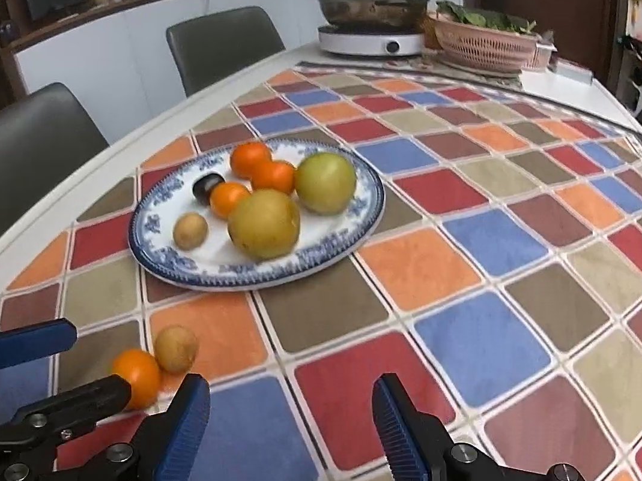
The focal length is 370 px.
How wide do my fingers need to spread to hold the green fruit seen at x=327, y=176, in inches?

1.8 inches

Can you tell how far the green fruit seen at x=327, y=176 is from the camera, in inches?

10.5 inches

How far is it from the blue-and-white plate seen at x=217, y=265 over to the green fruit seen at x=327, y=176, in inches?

4.1 inches

